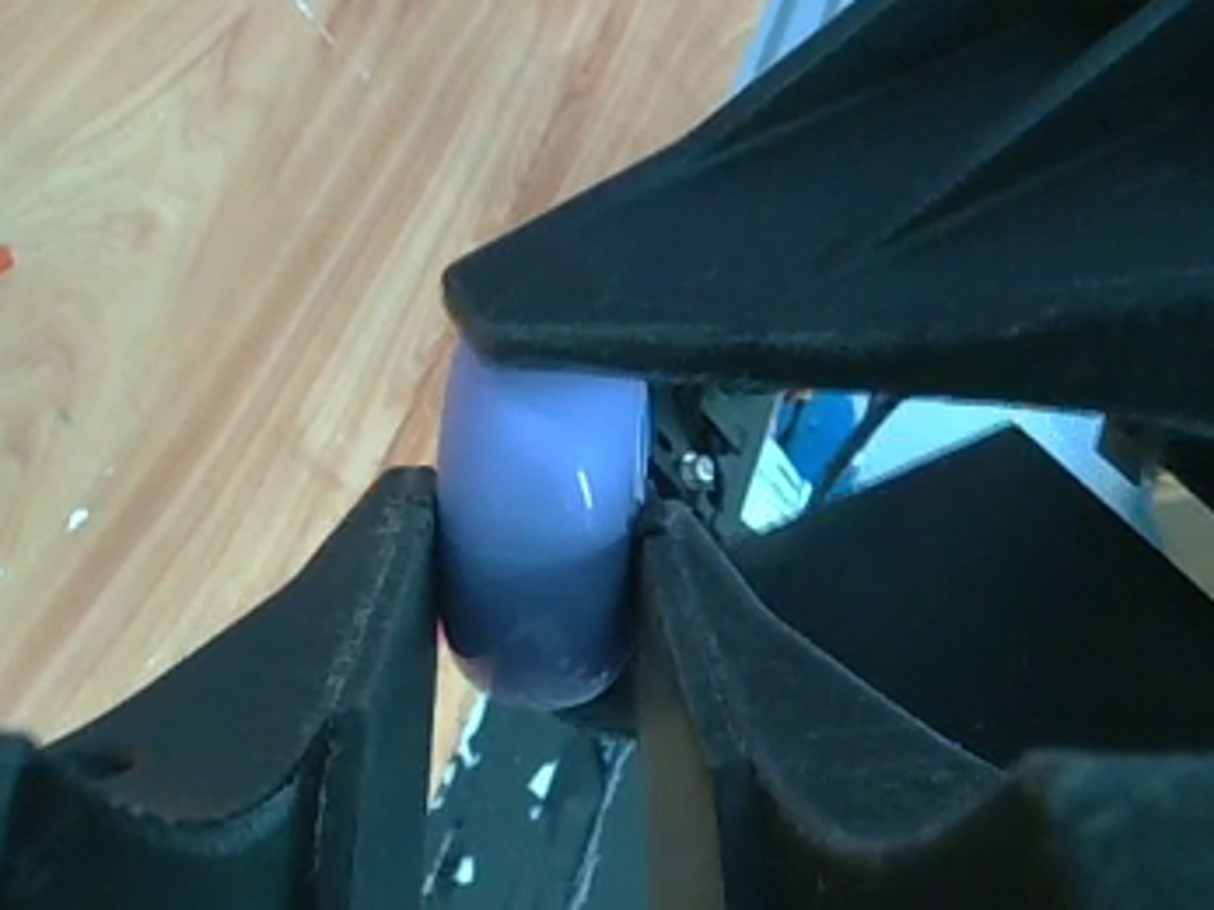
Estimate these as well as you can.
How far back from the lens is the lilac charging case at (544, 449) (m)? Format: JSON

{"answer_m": 0.127}

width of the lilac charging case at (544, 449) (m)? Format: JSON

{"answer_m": 0.018}

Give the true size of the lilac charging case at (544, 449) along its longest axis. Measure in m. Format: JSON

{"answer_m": 0.033}

